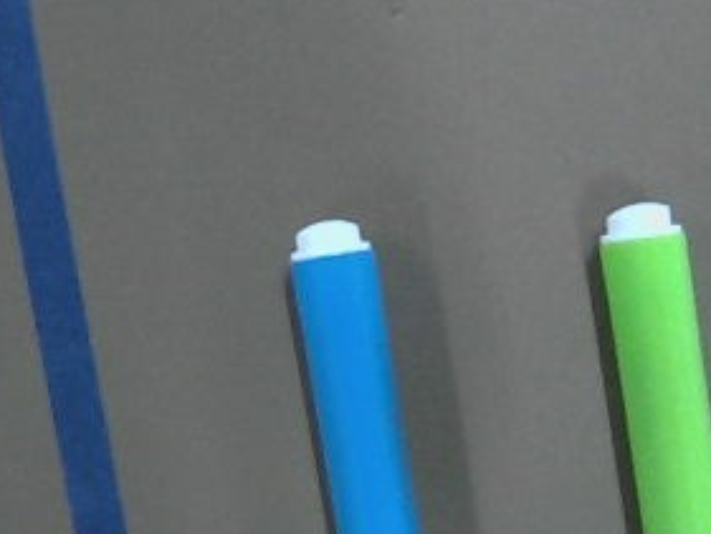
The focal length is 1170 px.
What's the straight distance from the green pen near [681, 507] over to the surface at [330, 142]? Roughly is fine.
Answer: 9 centimeters
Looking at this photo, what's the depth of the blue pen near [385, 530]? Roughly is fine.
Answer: 21 centimeters
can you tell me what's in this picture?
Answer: a blue marker and a green marker with white ends lie on a plain grey surface, with a dark blue strip along the left side.
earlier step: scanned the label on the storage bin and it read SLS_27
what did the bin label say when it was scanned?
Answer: the bin label read SLS_27.
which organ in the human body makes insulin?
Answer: the pancreas
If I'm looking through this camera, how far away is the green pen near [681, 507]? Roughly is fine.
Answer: 21 centimeters
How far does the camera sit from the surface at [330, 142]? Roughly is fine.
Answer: 22 centimeters
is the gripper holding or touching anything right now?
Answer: no gripper fingers are visible, and nothing appears to be held.
